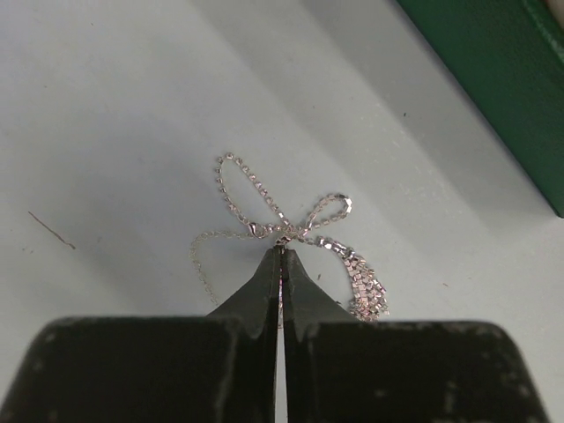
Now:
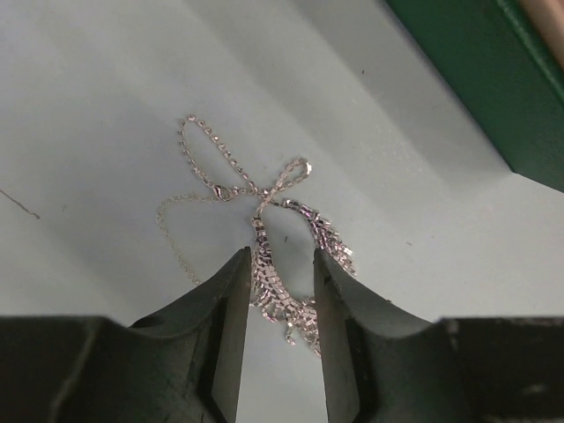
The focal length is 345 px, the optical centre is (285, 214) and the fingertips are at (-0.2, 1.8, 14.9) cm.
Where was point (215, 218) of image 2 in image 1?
[248, 254]
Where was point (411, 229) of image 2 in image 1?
[447, 270]
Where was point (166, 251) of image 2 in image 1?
[198, 285]
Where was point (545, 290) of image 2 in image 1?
out of view
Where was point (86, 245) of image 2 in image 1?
[119, 276]
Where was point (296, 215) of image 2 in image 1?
[330, 253]
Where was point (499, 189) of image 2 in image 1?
[542, 233]
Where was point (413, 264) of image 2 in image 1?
[449, 305]
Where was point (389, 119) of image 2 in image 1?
[430, 161]
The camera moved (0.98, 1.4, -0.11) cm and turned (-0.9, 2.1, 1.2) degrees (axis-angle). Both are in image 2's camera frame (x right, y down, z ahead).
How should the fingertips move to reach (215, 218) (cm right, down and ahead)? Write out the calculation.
Match in image 1: (248, 254)
Lens distortion: small
With the camera's turn undone = (248, 254) rotated by (0.9, -2.1, -1.2) degrees = (236, 250)
Disparity in y = 250 − 218 = 32 px
Pixels from centre = 250 − 214 = 36 px
Depth = (focal length × move down − pixels from centre × move ahead) ÷ disparity = (345 × 1.4 − 36 × (-0.11)) ÷ 32 = (483 − (-3.96)) ÷ 32 = 486.96 ÷ 32 = 15.2 cm
Right of the camera = (x − centre x) × depth ÷ focal length = (215 − 285) × 15.2 ÷ 345 = -3.1 cm
Down from the camera = (y − centre y) × depth ÷ focal length = (218 − 214) × 15.2 ÷ 345 = 0.2 cm
Offset = (right, down, depth) − fingertips = (-3.1, 0.2, 15.2) − (-0.2, 1.8, 14.9) = (-2.9, -1.6, 0.3) cm
Between the fingers? maybe
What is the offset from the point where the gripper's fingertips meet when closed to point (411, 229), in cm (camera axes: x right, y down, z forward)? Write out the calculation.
Match in image 1: (447, 270)
Lens distortion: small
With the camera's turn undone = (447, 270) rotated by (0.9, -2.1, -1.2) degrees = (433, 260)
Disparity in y = 260 − 229 = 31 px
Pixels from centre = 260 − 214 = 46 px
Depth = (focal length × move down − pixels from centre × move ahead) ÷ disparity = (345 × 1.4 − 46 × (-0.11)) ÷ 31 = (483 − (-5.06)) ÷ 31 = 488.06 ÷ 31 = 15.7 cm
Right of the camera = (x − centre x) × depth ÷ focal length = (411 − 285) × 15.7 ÷ 345 = 5.7 cm
Down from the camera = (y − centre y) × depth ÷ focal length = (229 − 214) × 15.7 ÷ 345 = 0.7 cm
Offset = (right, down, depth) − fingertips = (5.7, 0.7, 15.7) − (-0.2, 1.8, 14.9) = (5.9, -1.1, 0.8) cm
Between the fingers? no
